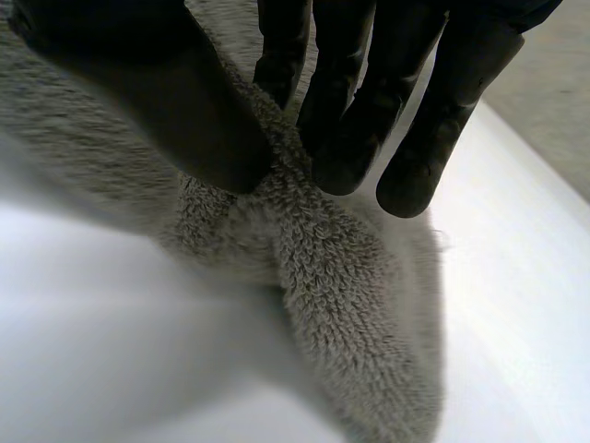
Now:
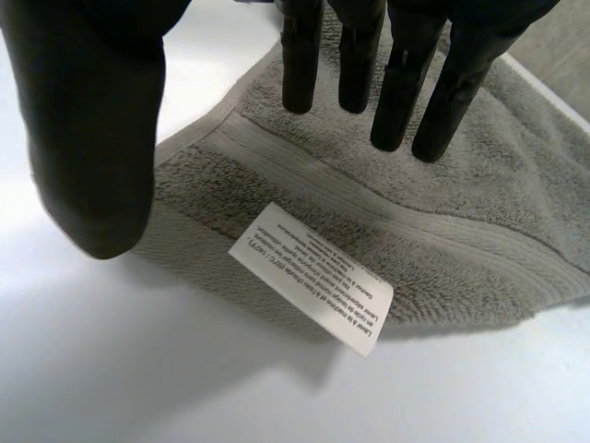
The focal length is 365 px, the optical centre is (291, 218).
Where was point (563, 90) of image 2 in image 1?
out of view
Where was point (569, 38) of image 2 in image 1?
out of view
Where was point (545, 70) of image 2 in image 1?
out of view
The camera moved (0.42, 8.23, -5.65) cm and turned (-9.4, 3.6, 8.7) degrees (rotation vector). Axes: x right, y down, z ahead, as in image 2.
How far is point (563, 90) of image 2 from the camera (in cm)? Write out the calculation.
Same point in image 1: out of view, so can't triangulate
Estimated depth ≈ 63.6 cm
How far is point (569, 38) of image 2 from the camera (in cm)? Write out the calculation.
Same point in image 1: out of view, so can't triangulate
Estimated depth ≈ 61.8 cm
